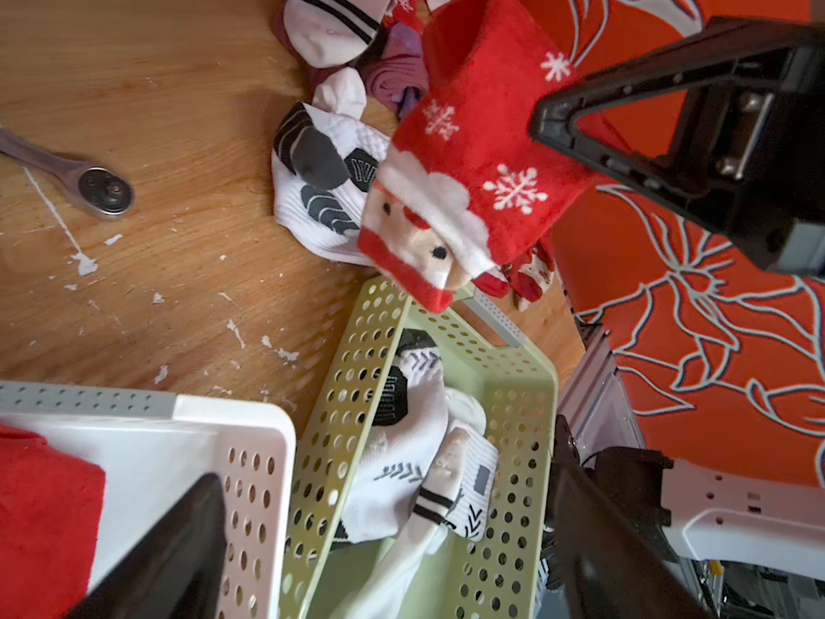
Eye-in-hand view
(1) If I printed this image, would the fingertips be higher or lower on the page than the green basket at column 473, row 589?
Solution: Higher
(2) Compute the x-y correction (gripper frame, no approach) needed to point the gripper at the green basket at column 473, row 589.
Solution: Right 0.072 metres, down 0.316 metres
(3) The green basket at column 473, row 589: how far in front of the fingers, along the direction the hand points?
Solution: 0.141 metres
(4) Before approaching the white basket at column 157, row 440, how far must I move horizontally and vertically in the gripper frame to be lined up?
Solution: Left 0.136 metres, down 0.125 metres
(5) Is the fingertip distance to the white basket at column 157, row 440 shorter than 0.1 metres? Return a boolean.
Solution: False
